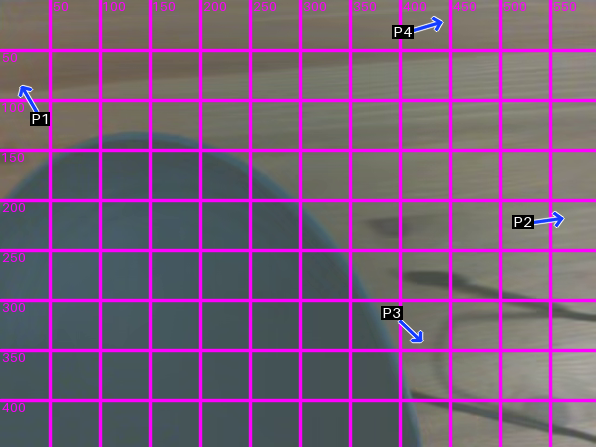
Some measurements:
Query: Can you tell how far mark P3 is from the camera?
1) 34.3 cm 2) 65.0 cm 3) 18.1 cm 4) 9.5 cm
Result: 1
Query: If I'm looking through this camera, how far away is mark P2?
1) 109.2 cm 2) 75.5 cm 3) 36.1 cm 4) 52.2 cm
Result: 3
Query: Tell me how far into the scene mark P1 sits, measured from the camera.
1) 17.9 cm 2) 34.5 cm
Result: 2
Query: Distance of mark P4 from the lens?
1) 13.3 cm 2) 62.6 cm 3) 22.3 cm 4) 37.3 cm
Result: 4
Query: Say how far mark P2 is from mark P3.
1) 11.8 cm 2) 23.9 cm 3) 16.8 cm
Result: 1
